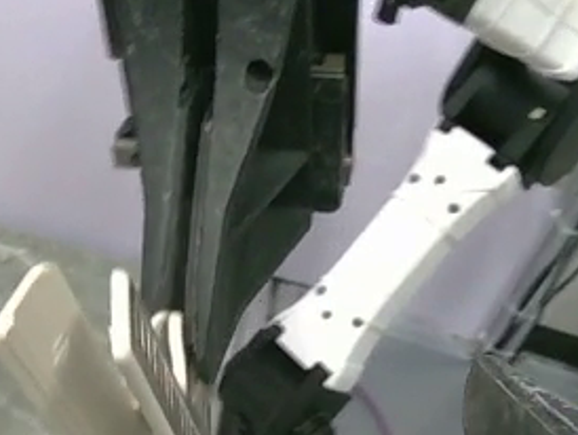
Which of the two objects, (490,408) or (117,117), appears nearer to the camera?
(490,408)

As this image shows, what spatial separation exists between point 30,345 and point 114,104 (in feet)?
2.254

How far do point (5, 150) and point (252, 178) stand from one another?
0.674 metres

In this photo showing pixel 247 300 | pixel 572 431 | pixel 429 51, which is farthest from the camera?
pixel 429 51

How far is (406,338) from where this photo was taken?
90.1 centimetres

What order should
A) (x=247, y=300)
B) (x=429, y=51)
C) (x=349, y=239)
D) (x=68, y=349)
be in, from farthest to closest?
(x=349, y=239), (x=429, y=51), (x=247, y=300), (x=68, y=349)

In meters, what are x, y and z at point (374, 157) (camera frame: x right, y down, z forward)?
(0.083, -0.058, 0.824)

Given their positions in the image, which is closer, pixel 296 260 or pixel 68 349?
pixel 68 349

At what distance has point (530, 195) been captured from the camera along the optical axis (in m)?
0.837

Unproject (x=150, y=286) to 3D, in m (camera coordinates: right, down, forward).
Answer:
(-0.036, 0.018, 0.211)

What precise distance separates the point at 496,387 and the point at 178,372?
0.090 meters

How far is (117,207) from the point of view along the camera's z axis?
34.13 inches

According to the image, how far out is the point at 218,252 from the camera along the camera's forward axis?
0.210 metres

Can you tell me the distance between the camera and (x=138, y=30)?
21.8 centimetres

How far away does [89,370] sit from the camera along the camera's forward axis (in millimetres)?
164

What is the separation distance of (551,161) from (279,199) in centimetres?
34.7

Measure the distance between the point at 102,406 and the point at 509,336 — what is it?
78.2 cm

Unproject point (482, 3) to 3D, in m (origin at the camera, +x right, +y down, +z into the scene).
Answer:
(0.093, -0.103, 0.411)

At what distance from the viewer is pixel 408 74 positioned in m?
0.779

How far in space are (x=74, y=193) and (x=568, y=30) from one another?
543 millimetres

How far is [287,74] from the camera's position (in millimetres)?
228

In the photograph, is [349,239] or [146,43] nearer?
[146,43]

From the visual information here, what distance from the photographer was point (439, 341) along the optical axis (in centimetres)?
91.3
